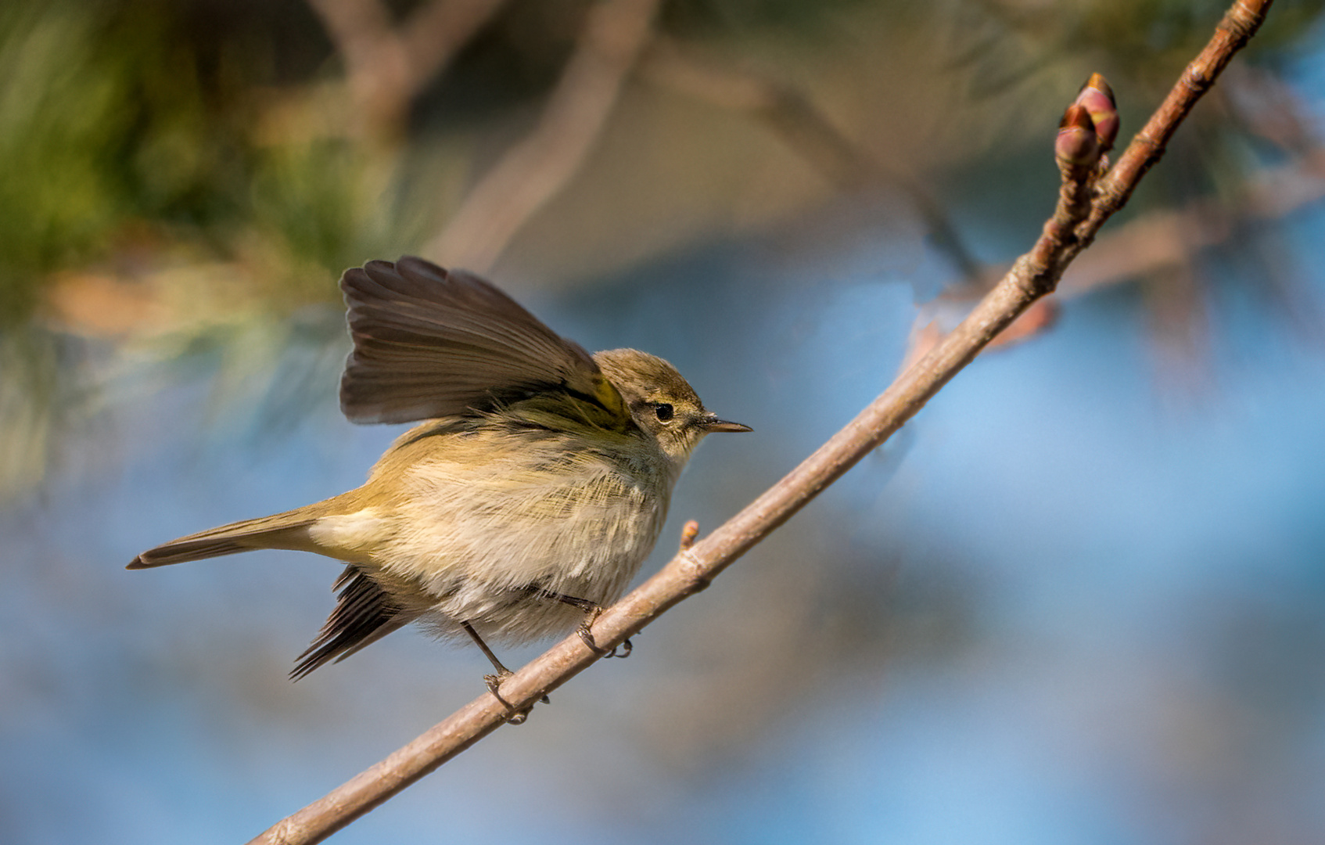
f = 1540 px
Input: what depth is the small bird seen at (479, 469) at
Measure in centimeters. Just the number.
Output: 26.4
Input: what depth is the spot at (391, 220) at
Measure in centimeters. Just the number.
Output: 29.0
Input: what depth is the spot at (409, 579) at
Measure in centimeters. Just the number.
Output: 26.6
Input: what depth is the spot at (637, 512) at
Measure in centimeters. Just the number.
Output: 26.4
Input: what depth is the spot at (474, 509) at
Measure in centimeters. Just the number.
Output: 26.2
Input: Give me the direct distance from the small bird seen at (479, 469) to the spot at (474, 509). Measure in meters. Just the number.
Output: 0.007
